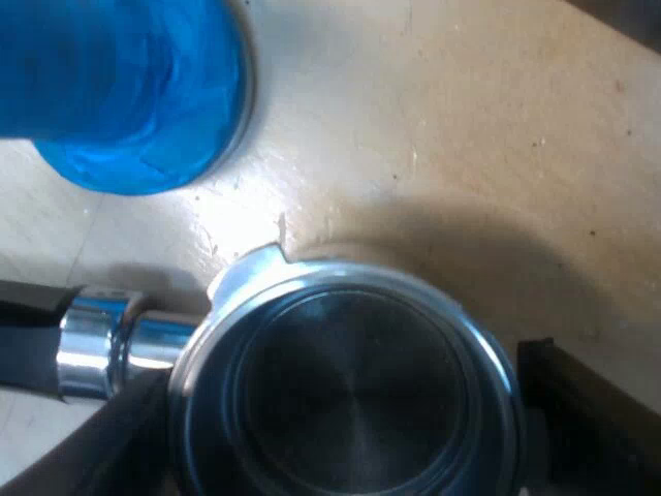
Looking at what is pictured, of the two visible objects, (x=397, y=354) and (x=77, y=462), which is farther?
(x=397, y=354)

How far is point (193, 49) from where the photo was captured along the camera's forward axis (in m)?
0.117

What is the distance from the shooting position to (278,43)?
0.131 meters

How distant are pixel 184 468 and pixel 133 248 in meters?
0.061

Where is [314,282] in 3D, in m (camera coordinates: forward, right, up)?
(0.103, -0.004, -0.004)

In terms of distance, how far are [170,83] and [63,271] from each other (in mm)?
60

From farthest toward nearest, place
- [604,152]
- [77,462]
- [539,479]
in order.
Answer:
[604,152], [539,479], [77,462]

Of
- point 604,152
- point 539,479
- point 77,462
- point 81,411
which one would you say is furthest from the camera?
point 81,411

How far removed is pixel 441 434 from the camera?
11.9 cm

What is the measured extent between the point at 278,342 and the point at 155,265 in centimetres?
4.3

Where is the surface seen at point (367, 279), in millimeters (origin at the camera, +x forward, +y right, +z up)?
(102, 4, -3)

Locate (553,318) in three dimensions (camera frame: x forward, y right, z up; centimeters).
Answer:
(13.3, 4.5, -1.2)

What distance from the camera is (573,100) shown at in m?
0.124

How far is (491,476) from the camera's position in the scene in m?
0.104

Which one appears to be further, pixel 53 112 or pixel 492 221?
pixel 492 221

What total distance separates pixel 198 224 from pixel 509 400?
78 mm

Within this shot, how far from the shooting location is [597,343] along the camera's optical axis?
132 millimetres

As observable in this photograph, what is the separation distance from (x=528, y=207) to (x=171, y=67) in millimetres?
74

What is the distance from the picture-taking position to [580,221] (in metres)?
0.128

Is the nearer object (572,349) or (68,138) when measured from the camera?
(68,138)

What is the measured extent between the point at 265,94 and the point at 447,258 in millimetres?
52

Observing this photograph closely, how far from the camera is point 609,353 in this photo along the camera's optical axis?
0.132 metres

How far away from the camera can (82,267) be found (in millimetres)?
149
